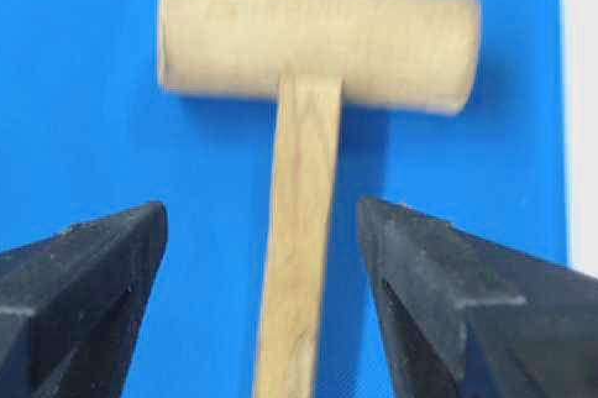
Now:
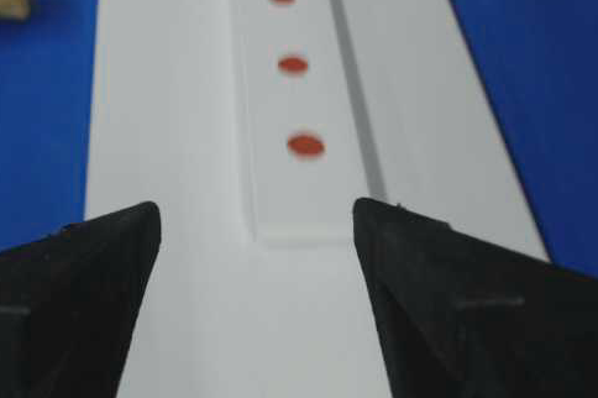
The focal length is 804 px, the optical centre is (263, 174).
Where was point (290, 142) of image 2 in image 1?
out of view
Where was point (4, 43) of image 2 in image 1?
[428, 154]
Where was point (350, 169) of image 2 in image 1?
out of view
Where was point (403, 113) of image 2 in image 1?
out of view
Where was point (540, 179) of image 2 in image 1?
out of view
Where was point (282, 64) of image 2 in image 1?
out of view
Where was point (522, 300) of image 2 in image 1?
on the gripper
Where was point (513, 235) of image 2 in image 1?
out of view
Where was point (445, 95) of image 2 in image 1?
out of view
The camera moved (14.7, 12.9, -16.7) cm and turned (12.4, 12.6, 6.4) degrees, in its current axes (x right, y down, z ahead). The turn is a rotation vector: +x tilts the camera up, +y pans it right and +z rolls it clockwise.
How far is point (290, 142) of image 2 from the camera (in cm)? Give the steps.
In image 1: out of view, so can't triangulate
Depth by eye ≈ 40.3 cm
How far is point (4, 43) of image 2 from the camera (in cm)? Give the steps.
In image 1: (428, 154)
Lens distortion: small
With the camera's turn undone = (428, 154) rotated by (-12.4, -12.6, -6.4) degrees = (256, 320)
Parallax in y = 320 - 43 = 277 px
Pixels from centre = 320 - 174 = 146 px
Depth = (focal length * move down - pixels from centre * move ahead) / parallax = (804 * 12.9 - 146 * (-16.7)) / 277 = (10371.6 - (-2438.2)) / 277 = 12809.8 / 277 = 46.2 cm
